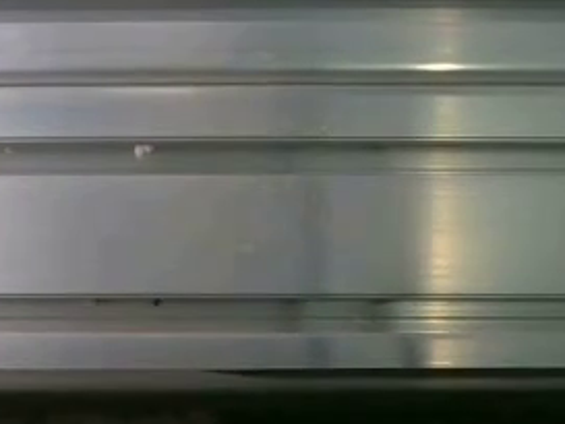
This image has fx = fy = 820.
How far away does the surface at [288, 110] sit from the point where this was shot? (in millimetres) 224mm.
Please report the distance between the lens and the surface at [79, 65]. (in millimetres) 215mm.
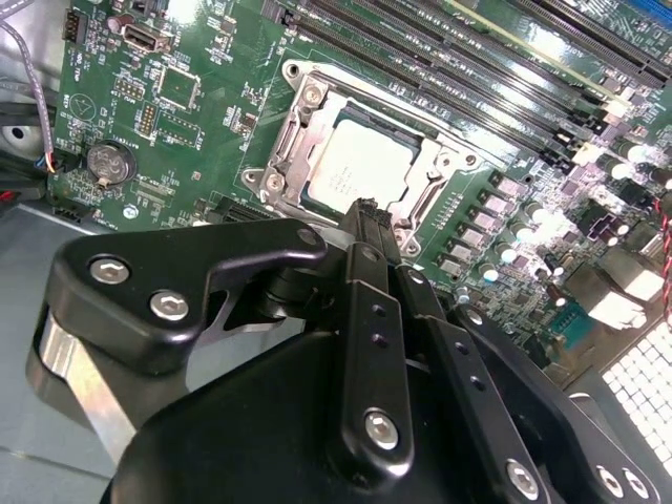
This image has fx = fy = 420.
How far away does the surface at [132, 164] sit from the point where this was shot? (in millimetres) 207mm.
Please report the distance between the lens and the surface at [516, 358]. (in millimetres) 110mm.
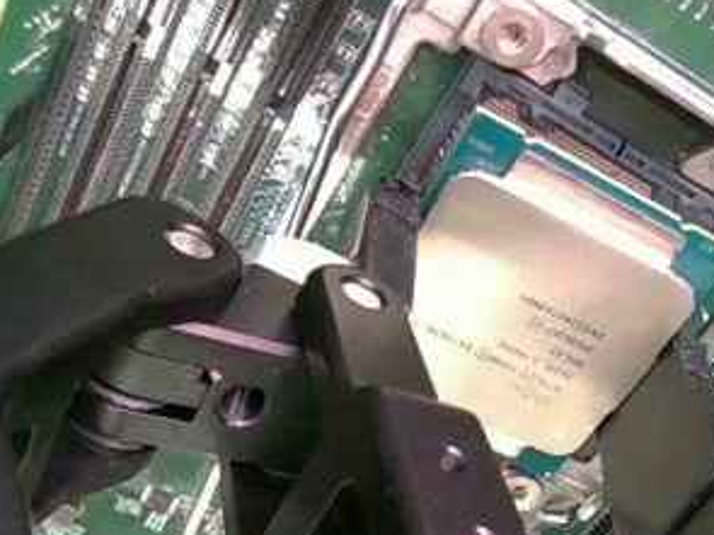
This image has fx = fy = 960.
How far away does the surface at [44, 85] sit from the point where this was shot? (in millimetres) 144mm.
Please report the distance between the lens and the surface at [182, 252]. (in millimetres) 108mm.
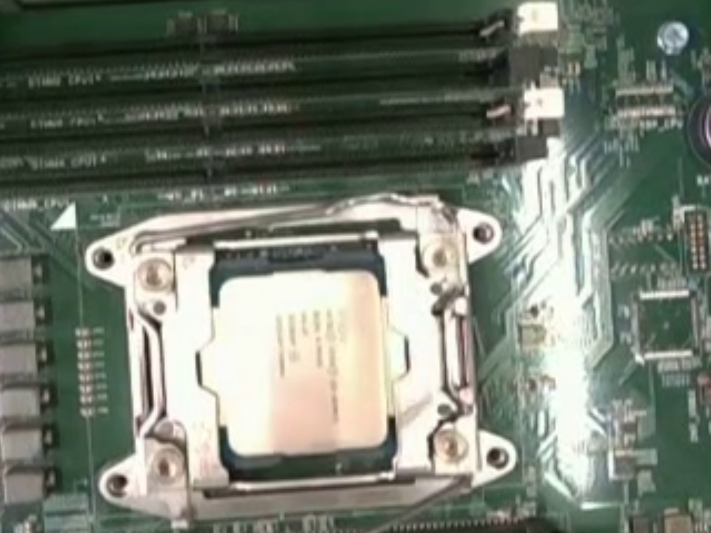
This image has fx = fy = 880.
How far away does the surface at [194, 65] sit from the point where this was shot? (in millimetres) 212mm.
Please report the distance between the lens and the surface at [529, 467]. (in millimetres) 226mm.
